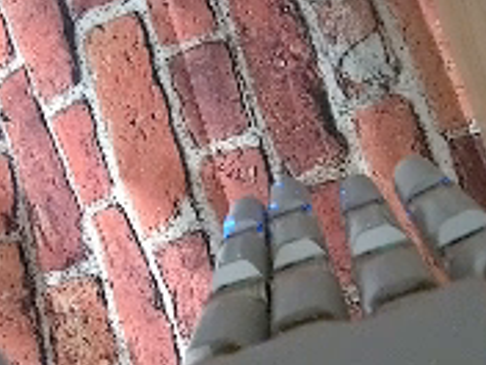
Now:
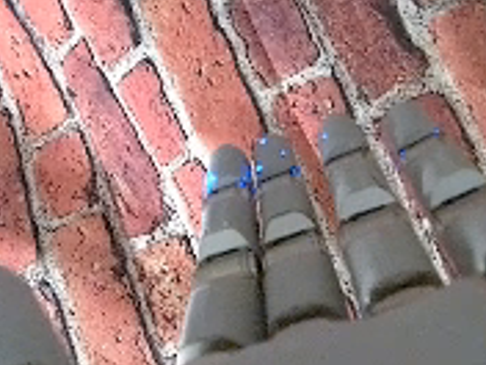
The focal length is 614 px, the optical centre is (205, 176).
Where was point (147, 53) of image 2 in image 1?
[85, 94]
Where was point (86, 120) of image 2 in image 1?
[16, 146]
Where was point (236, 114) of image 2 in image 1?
[163, 168]
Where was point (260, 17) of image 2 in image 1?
[199, 79]
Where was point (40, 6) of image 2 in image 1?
out of view
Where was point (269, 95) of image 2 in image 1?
[197, 155]
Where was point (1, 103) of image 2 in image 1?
out of view
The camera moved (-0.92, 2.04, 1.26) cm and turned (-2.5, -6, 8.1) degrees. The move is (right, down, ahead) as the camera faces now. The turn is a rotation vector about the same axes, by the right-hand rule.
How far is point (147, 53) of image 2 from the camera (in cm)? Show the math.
Match in image 1: (85, 94)
Lens distortion: small, but non-square pixels can throw off triangulation
Depth ≈ 55.2 cm
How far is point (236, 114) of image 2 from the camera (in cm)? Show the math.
Match in image 1: (163, 168)
Lens distortion: small, but non-square pixels can throw off triangulation
Depth ≈ 52.4 cm
